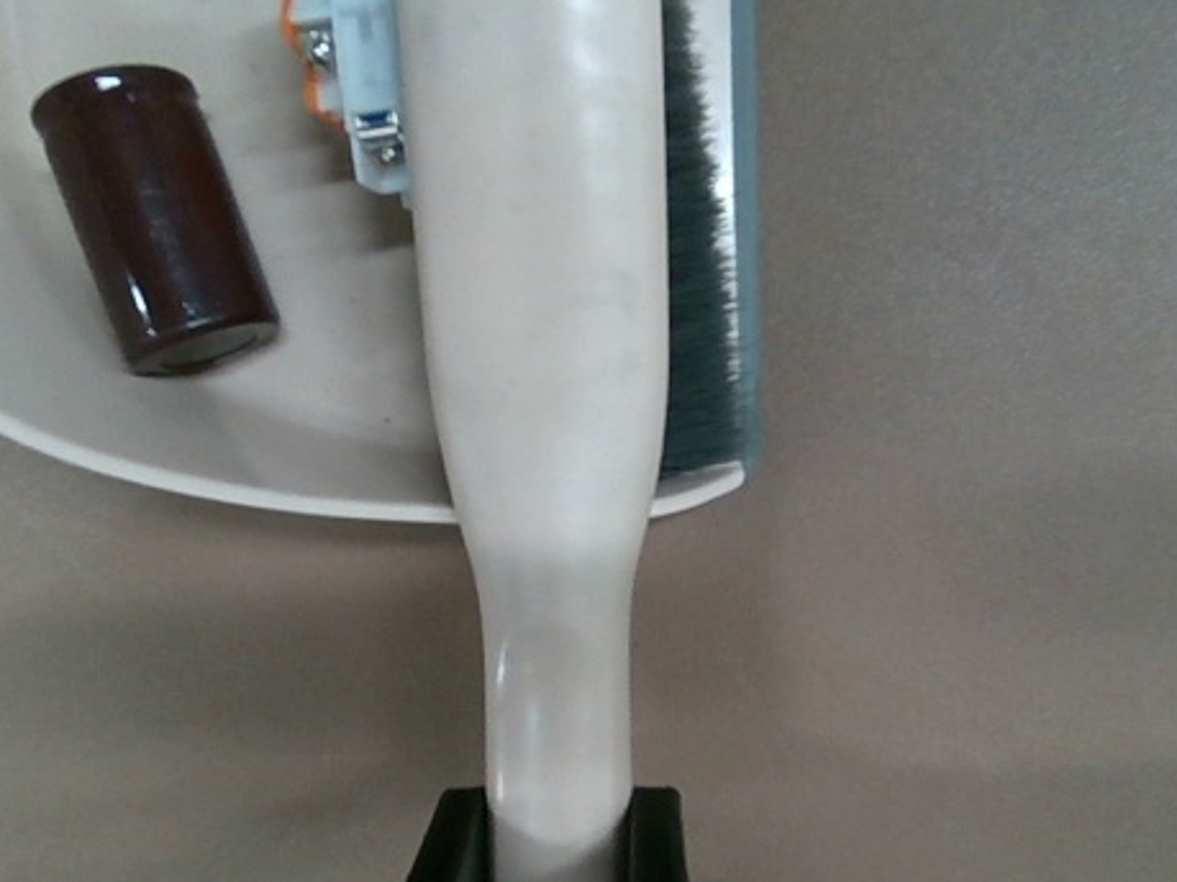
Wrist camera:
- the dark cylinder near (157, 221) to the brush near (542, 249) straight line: 8.3 centimetres.
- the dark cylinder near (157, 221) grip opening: 2.9 centimetres.
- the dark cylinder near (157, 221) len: 5.4 centimetres.
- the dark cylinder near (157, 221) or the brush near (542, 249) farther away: The dark cylinder.
